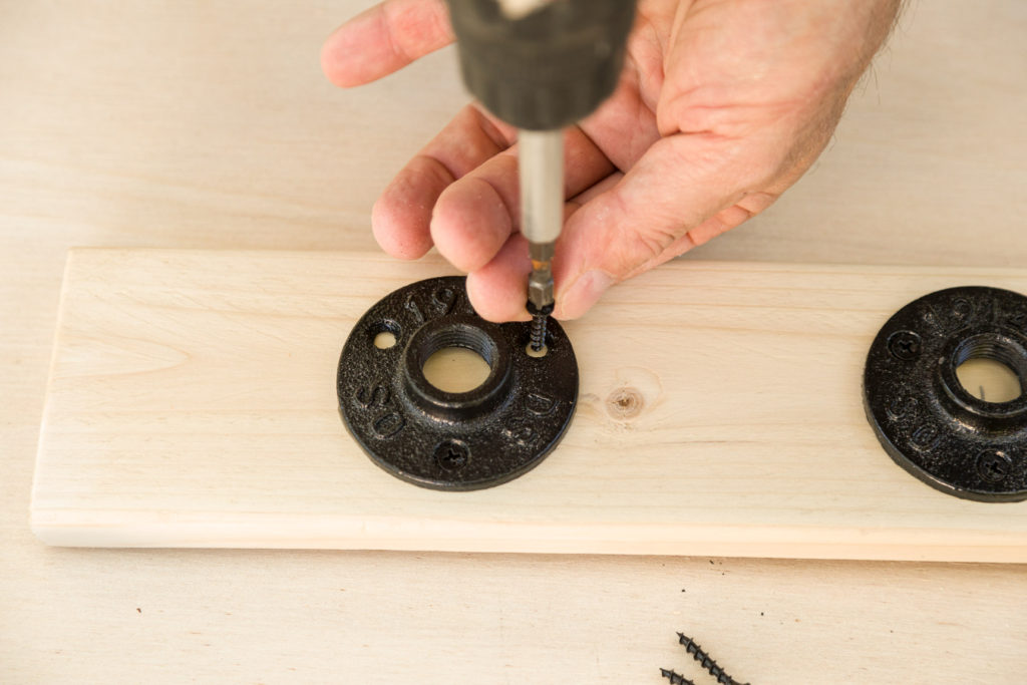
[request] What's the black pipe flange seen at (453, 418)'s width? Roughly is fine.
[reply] 74 millimetres
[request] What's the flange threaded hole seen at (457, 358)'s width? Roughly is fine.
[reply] 25 millimetres
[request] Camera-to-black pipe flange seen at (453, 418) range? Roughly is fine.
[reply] 420 millimetres
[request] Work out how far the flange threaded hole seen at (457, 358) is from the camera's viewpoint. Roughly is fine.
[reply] 445 millimetres
